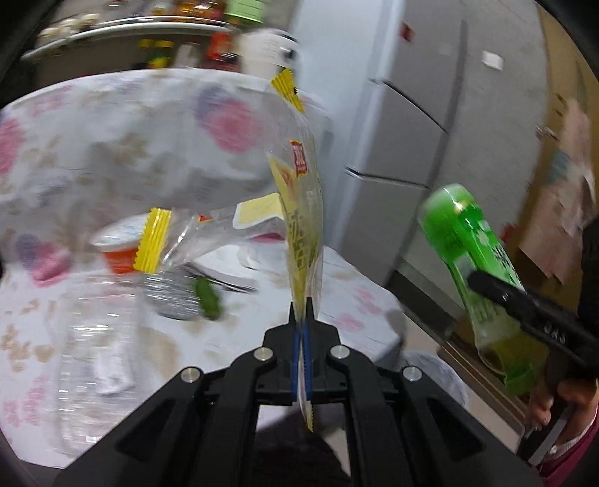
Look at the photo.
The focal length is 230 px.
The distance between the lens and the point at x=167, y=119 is 0.30 m.
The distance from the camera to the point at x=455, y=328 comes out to 0.86 m.
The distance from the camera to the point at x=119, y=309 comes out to 0.23 m.
